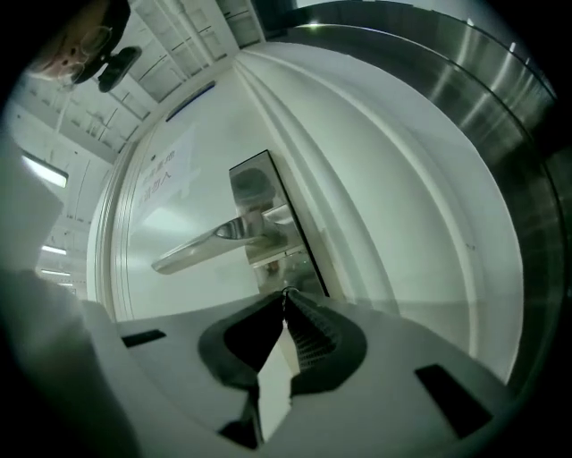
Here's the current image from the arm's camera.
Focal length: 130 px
Q: What's the camera depth reading for the surface at (372, 281)? Use centimeters. Number only.
A: 9
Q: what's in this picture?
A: A fisheye view of a gripper in front of a pale door with a shiny metal lever handle, with part of a person's face at the top left.
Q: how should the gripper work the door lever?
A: Grip the lever near its free end and turn it gently before moving the door.
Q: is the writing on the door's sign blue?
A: No, it's reddish.
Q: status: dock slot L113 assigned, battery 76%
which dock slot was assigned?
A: L113
